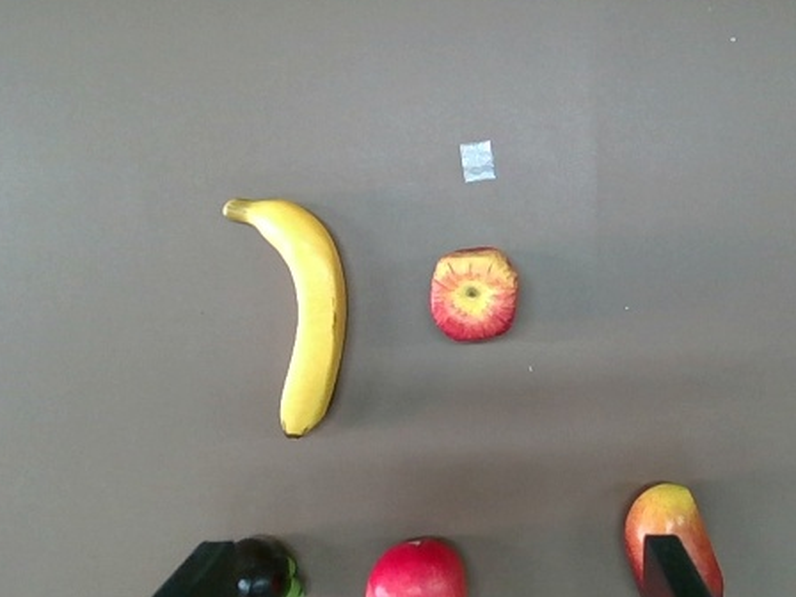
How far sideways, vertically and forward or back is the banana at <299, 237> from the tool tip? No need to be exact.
Left: 13 centimeters, up: 7 centimeters and forward: 36 centimeters.
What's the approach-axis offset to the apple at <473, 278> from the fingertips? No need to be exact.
Roughly 33 centimeters.
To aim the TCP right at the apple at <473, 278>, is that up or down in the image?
Up.
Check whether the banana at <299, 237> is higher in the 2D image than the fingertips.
Yes.
